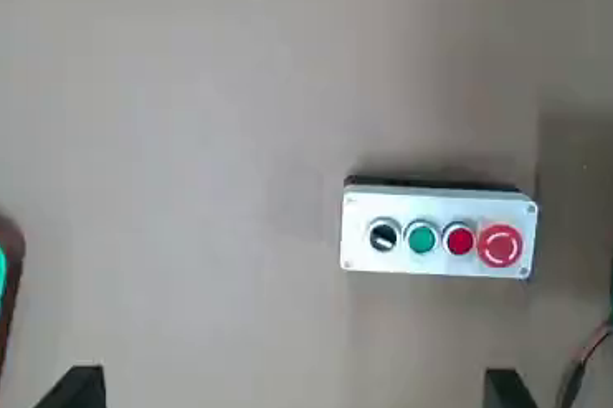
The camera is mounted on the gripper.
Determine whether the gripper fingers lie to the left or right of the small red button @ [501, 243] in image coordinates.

left

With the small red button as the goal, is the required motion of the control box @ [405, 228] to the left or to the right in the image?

right

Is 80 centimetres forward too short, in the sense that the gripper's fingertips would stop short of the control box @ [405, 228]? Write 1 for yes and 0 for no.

0

